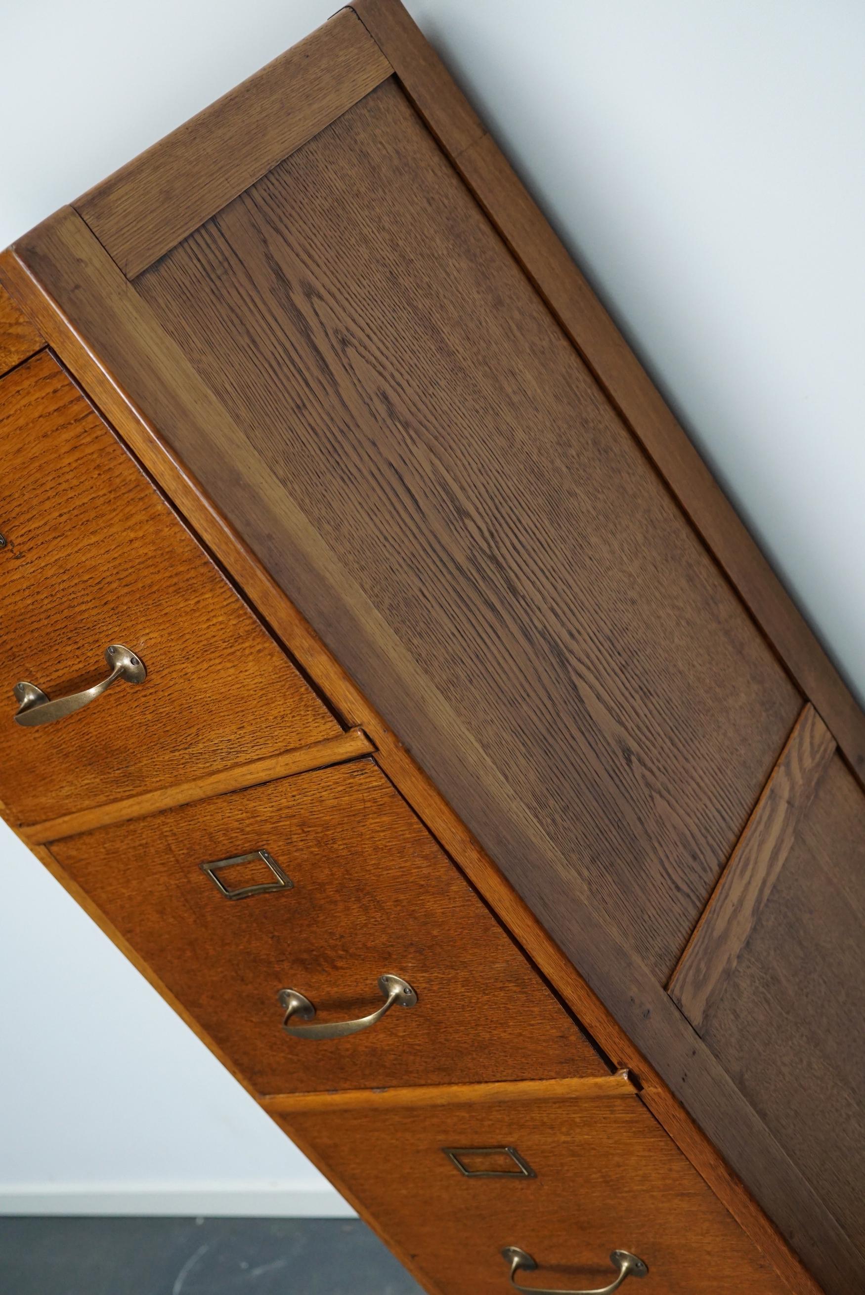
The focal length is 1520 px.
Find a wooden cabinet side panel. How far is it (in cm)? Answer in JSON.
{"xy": [479, 516], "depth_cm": 105.3}
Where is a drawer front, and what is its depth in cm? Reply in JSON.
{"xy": [328, 939], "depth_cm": 108.2}
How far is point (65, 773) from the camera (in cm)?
110.4
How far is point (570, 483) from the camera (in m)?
1.126
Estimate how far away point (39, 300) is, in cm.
88.9
